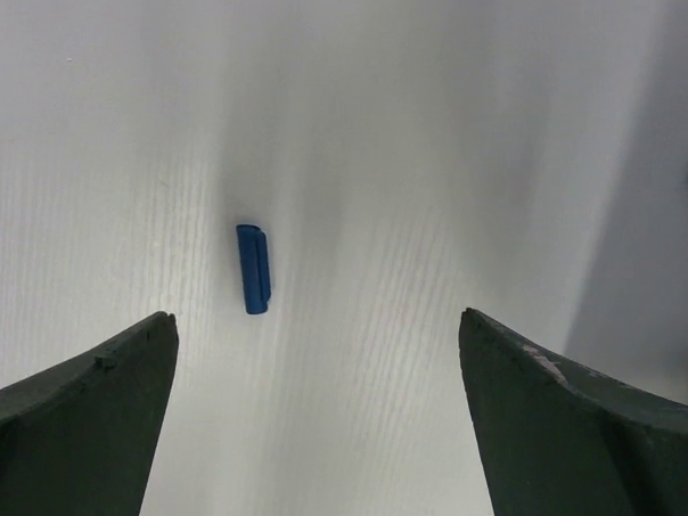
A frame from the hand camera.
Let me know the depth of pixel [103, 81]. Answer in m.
0.210 m
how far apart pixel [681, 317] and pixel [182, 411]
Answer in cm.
26.8 cm
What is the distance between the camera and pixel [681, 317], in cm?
27.0 cm
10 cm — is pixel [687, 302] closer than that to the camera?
no
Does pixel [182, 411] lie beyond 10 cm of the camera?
yes
